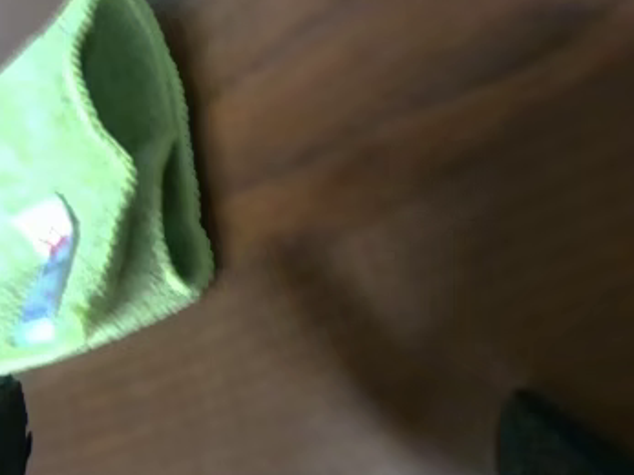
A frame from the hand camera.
The gripper's vertical error to the fabric at 70,132, expressed in its own frame, is 26 mm up.
The fabric at 70,132 lies to the gripper's left.
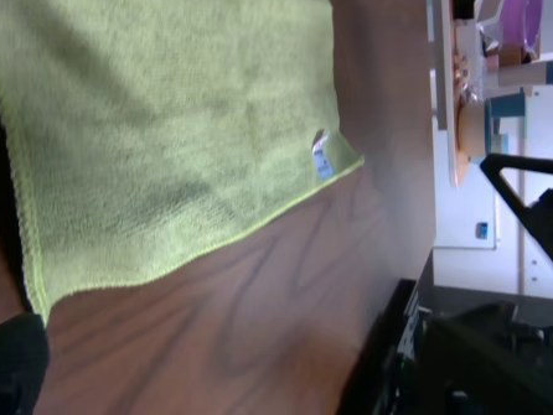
The gripper's vertical error to the lime-green cloth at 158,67, expressed in its own frame, is 44 mm up.
The lime-green cloth lies to the gripper's left.
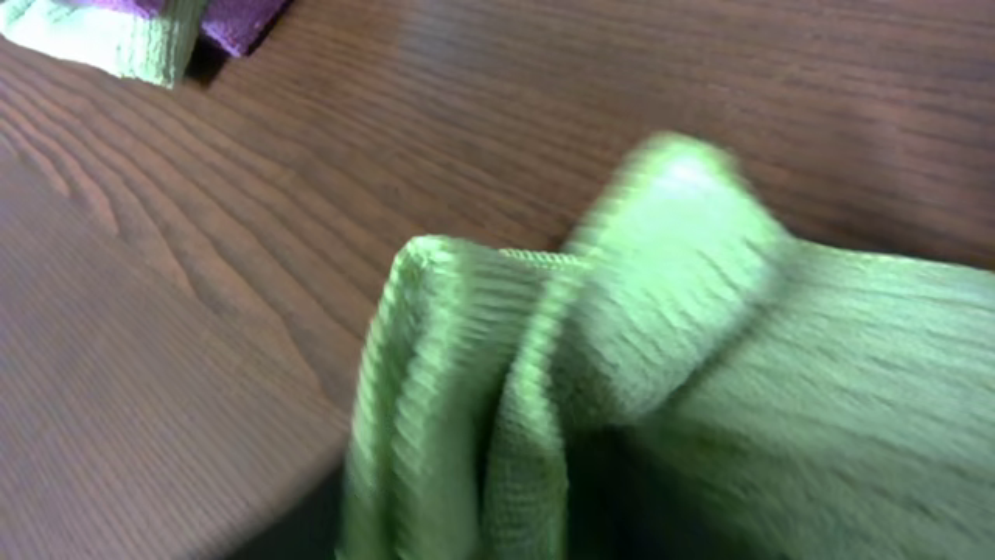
The green cloth at 695,389 lies to the gripper's right.
